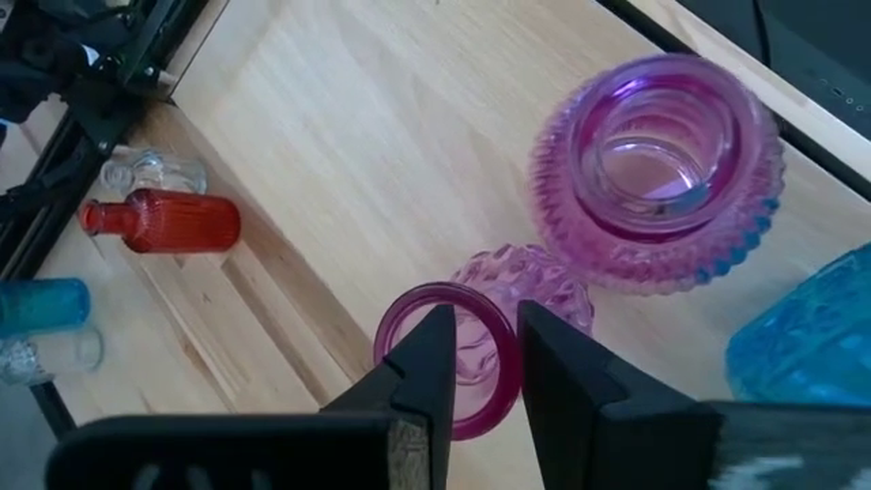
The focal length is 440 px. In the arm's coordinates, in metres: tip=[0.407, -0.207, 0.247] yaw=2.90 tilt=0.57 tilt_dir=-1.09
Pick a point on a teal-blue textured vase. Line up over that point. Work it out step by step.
Teal-blue textured vase: at (803, 368)
Where the gripper would land: (486, 320)
Error right in the picture ≈ 0.070 m
Error up in the picture ≈ -0.009 m
Picture right, in the arm's axes = (cos(yaw), sin(yaw)) = (cos(2.90), sin(2.90)) = (-0.971, 0.239)
Picture up, in the arm's axes = (-sin(yaw), cos(yaw)) = (-0.239, -0.971)
Move = error right * picture right + error up * picture up = 0.070 * (-0.971, 0.239) + (-0.009) * (-0.239, -0.971) = (-0.066, 0.025) m
New position = tip + move = (0.407, -0.207) + (-0.066, 0.025) = (0.341, -0.182) m
Distance to move = sqrt((-0.066)^2 + 0.025^2) = 0.071 m
Lined up before moving (within 0.02 m)? 0.071 >= 0.02, so no
